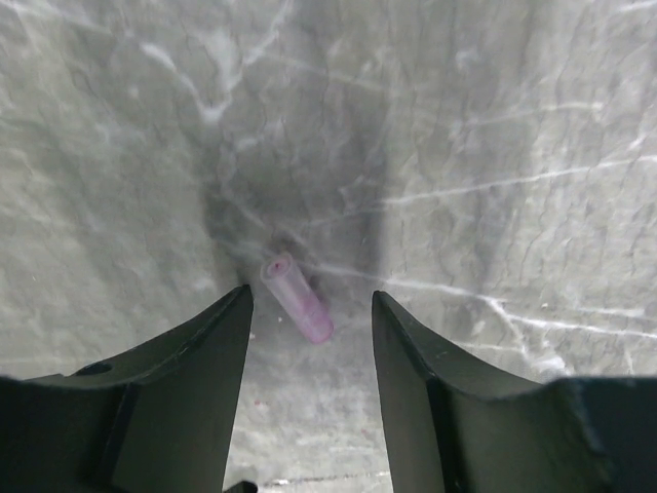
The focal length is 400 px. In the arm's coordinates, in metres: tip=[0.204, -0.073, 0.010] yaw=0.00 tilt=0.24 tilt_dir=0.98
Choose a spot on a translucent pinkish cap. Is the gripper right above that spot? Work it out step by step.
Translucent pinkish cap: at (281, 276)
Going straight down, the gripper lands at: (310, 292)
Offset right in the picture ≈ -0.011 m
Offset up in the picture ≈ 0.010 m
Picture right, in the arm's axes = (cos(yaw), sin(yaw)) = (cos(0.00), sin(0.00)) = (1.000, 0.000)
Picture up, in the arm's axes = (-sin(yaw), cos(yaw)) = (0.000, 1.000)
Move = offset right × picture right + offset up × picture up = -0.011 × (1.000, 0.000) + 0.010 × (0.000, 1.000) = (-0.011, 0.010) m
Target = tip + move = (0.204, -0.073) + (-0.011, 0.010) = (0.193, -0.063) m
Length of the move = √((-0.011)² + 0.010²) = 0.015 m
Lined up (within 0.02 m)? 0.015 < 0.02, so yes
